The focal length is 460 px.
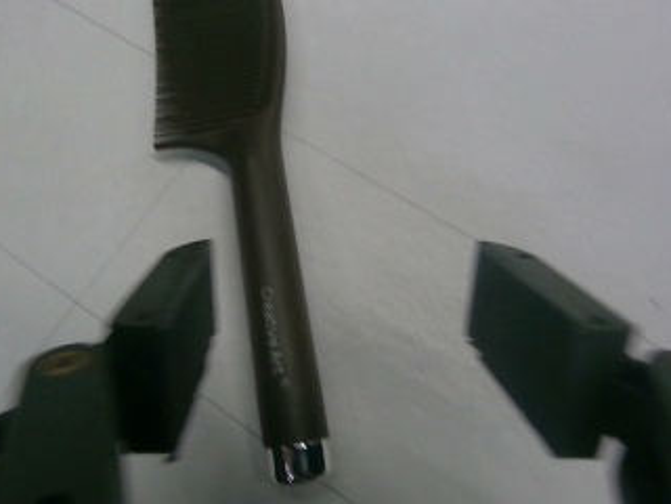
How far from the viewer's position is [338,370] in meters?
0.15

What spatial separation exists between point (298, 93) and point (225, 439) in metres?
0.13

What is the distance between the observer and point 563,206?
0.17 meters

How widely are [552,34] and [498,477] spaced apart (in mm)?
165

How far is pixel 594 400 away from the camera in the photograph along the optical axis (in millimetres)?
72

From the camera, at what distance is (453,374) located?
0.492 feet

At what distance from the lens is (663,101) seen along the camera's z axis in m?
0.18

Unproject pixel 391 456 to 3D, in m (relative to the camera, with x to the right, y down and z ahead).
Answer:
(0.017, 0.063, 0.143)

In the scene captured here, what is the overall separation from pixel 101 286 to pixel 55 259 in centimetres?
2.0

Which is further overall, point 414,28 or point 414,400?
point 414,28

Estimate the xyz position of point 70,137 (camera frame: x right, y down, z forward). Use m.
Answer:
(-0.101, -0.044, 0.165)

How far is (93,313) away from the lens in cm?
14.9

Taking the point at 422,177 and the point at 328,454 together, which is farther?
the point at 422,177

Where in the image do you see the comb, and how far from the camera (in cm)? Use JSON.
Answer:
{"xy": [263, 211], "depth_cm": 15.1}

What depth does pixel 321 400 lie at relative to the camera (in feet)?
0.46

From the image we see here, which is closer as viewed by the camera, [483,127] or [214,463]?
[214,463]

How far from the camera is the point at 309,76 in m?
0.18

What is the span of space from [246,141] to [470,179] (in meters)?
0.08
